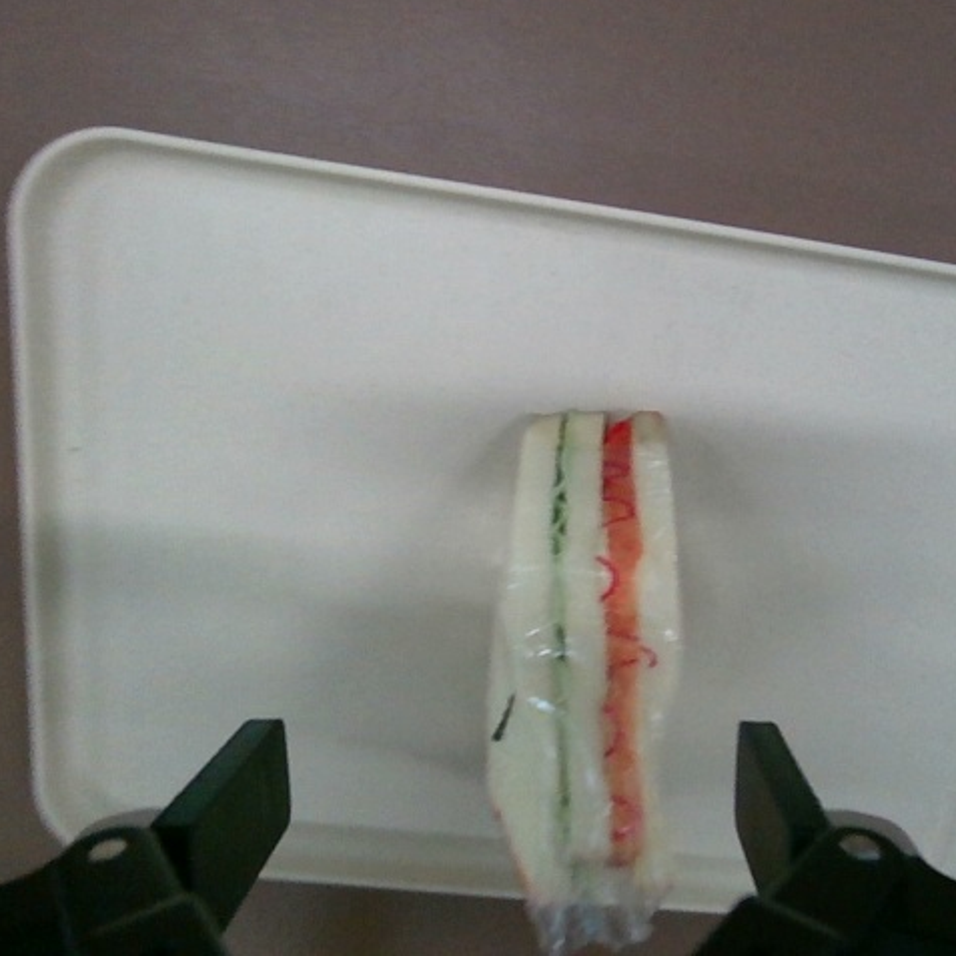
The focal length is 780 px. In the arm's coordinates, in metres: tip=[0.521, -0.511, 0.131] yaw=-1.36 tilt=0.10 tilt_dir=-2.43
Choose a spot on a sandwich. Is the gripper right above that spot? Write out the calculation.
Sandwich: at (588, 676)
Spot straight below the gripper: (522, 632)
Offset right in the picture ≈ 0.018 m
Offset up in the picture ≈ -0.009 m
Picture right, in the arm's axes = (cos(yaw), sin(yaw)) = (cos(-1.36), sin(-1.36)) = (0.209, -0.978)
Picture up, in the arm's axes = (-sin(yaw), cos(yaw)) = (0.978, 0.209)
Move = offset right × picture right + offset up × picture up = 0.018 × (0.209, -0.978) + (-0.009) × (0.978, 0.209) = (-0.005, -0.019) m
Goal = tip + move = (0.521, -0.511) + (-0.005, -0.019) = (0.516, -0.530) m
Length of the move = √((-0.005)² + (-0.019)²) = 0.01965 m
Lined up (within 0.02 m)? 0.01965 < 0.02, so yes
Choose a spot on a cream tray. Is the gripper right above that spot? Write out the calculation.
Cream tray: at (229, 395)
Spot straight below the gripper: (522, 632)
Offset right in the picture ≈ -0.098 m
Offset up in the picture ≈ 0.057 m
Picture right, in the arm's axes = (cos(yaw), sin(yaw)) = (cos(-1.36), sin(-1.36)) = (0.209, -0.978)
Picture up, in the arm's axes = (-sin(yaw), cos(yaw)) = (0.978, 0.209)
Move = offset right × picture right + offset up × picture up = -0.098 × (0.209, -0.978) + 0.057 × (0.978, 0.209) = (0.035, 0.108) m
Goal = tip + move = (0.521, -0.511) + (0.035, 0.108) = (0.556, -0.403) m
Length of the move = √(0.035² + 0.108²) = 0.114 m
Lined up (within 0.02 m)? 0.114 ≥ 0.02, so no
